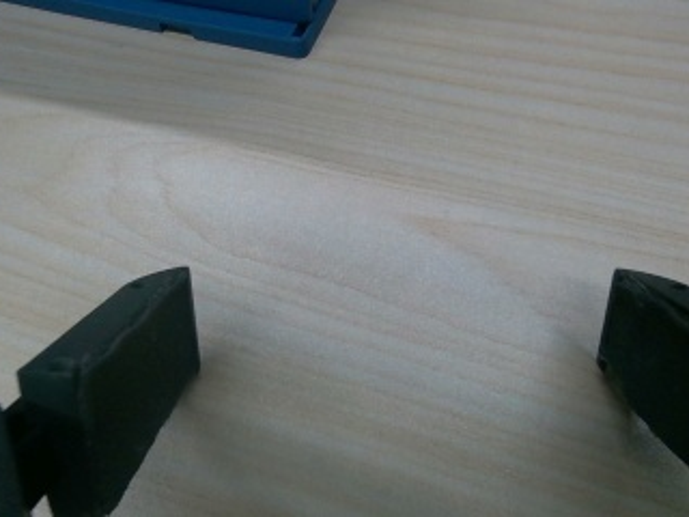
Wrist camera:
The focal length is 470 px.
The depth at point (530, 136) is thirteen centimetres.
From the lens, point (330, 82) is about fourteen centimetres away.
Given point (459, 147) and point (287, 494), the farther one from the lens is point (459, 147).
